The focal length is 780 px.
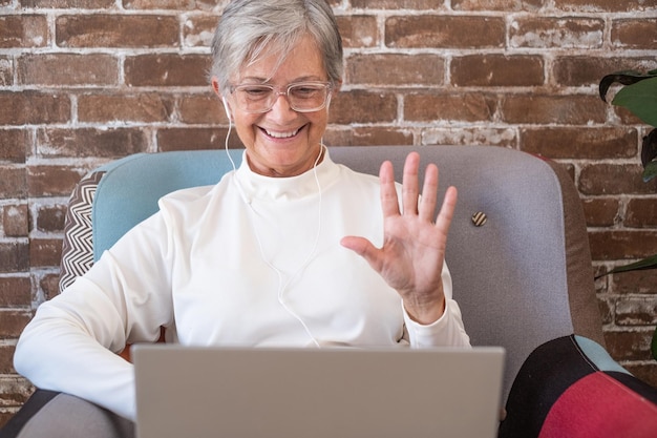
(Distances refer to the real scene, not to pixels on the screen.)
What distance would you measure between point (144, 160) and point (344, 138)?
0.54 m

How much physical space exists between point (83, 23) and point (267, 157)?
0.73 metres

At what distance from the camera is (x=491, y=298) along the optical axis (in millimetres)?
1653

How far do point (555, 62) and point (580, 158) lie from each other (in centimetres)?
26

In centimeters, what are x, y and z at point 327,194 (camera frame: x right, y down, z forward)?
(0, -5, 156)

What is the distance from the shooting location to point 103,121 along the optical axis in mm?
1972

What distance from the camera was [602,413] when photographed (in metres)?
1.18

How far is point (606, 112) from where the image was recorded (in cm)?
205

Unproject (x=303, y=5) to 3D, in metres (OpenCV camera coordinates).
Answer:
(-0.05, -0.41, 1.51)

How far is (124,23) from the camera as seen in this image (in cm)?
194

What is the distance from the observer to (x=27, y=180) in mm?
1988

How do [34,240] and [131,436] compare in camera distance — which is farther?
[34,240]

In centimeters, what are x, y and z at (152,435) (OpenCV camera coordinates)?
(-20, 25, 91)

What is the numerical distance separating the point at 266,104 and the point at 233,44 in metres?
0.13

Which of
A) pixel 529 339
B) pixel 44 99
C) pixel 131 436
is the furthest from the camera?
pixel 44 99

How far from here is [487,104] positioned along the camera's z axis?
6.64 feet

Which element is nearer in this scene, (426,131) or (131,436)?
(131,436)

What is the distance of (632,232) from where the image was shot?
6.86 ft

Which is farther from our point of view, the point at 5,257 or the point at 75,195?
the point at 5,257

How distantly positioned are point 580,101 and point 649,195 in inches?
12.5

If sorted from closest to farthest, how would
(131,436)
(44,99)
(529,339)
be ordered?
(131,436) → (529,339) → (44,99)

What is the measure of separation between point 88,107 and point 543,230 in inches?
45.0

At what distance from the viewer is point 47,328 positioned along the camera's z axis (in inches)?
51.6
